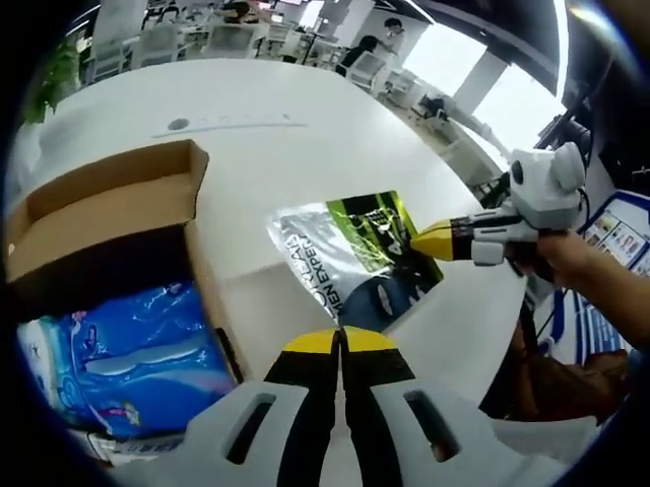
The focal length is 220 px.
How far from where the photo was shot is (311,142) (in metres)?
0.350

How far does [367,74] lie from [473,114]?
2.642 metres

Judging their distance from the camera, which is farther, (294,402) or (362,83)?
(362,83)

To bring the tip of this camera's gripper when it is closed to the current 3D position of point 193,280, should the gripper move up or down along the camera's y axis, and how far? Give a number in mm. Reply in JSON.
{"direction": "up", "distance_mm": 19}

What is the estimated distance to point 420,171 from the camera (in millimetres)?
456

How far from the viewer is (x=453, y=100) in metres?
3.393

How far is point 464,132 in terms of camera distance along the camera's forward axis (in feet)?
5.155

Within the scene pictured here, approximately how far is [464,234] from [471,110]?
4890mm

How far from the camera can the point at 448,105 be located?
3469mm

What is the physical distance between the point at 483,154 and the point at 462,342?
193.7 centimetres

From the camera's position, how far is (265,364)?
0.481 ft

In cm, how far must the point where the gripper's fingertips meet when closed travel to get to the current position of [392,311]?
6.5

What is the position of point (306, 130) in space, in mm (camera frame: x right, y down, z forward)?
(-52, -197, 369)

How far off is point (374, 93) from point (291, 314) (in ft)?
12.116

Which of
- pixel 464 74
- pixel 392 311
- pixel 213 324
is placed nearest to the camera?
pixel 213 324

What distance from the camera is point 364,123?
0.499 m

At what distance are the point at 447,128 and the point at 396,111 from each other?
3.738 ft

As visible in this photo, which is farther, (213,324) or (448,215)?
(448,215)

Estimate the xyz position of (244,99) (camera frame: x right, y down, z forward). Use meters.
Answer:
(-0.194, -0.292, 0.369)

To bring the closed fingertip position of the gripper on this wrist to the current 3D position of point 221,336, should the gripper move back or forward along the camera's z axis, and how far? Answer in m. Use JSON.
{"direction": "back", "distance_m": 0.042}

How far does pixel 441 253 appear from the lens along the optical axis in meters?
0.194

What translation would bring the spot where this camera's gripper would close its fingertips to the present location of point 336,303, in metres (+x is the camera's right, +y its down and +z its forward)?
(0.004, -0.003, 0.018)

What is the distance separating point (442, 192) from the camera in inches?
17.53

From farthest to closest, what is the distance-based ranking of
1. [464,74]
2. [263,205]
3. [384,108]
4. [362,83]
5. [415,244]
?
1. [464,74]
2. [362,83]
3. [384,108]
4. [263,205]
5. [415,244]

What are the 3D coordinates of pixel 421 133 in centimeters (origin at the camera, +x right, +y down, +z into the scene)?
(159.0, -183.9, 335.1)

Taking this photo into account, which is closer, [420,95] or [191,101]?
[191,101]

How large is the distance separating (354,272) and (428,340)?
0.473 ft
